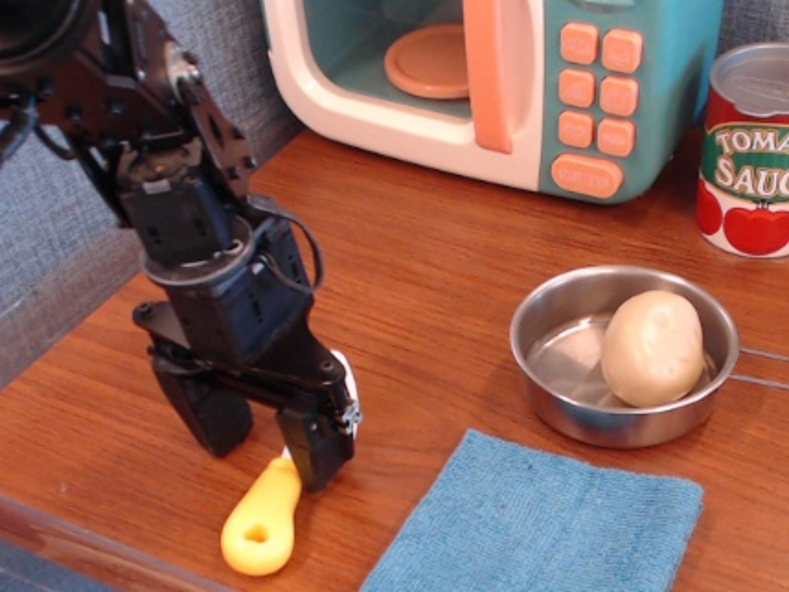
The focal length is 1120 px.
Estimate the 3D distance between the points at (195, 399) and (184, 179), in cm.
11.7
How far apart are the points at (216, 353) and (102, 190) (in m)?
0.076
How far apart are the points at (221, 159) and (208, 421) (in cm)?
13.6
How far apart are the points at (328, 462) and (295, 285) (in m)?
0.073
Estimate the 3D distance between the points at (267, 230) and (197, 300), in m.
0.036
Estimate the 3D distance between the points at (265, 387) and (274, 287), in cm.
4.1
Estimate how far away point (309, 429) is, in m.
0.422
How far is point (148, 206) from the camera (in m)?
0.372
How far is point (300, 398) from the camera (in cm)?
42.3
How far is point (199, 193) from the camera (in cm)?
37.1
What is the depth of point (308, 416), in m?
0.418
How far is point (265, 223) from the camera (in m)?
0.406
